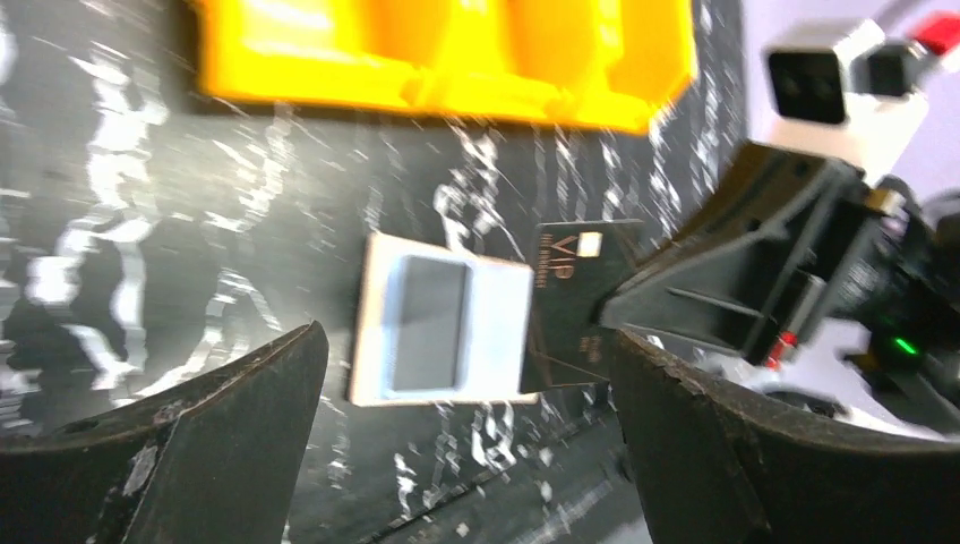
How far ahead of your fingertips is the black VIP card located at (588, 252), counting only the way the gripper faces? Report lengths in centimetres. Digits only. 6.4
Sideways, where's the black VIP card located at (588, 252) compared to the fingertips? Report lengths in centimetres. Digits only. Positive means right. +5.4
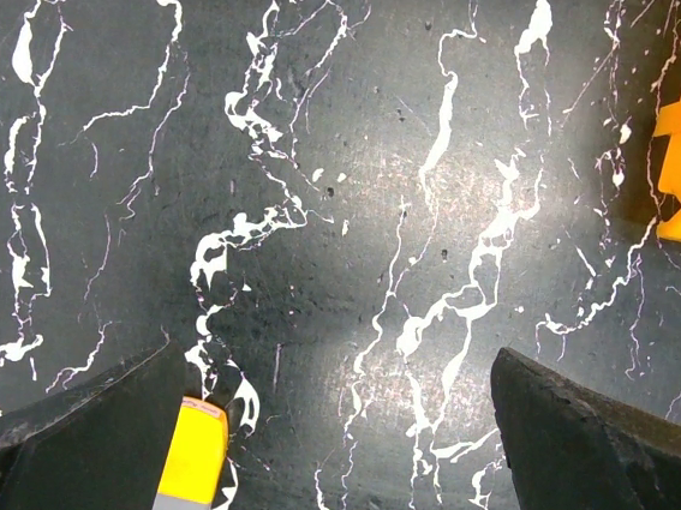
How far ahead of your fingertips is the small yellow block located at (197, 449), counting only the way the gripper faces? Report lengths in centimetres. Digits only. 1.7
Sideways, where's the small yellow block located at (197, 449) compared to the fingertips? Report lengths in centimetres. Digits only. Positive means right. -6.5
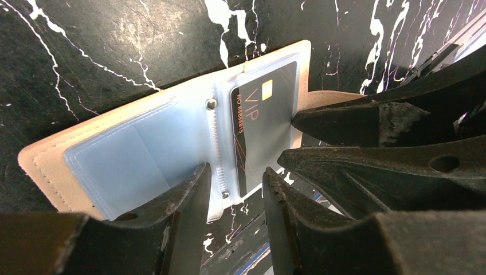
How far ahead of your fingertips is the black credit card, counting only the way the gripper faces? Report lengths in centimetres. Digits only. 3.3
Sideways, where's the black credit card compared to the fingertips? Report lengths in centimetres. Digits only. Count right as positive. +1.8
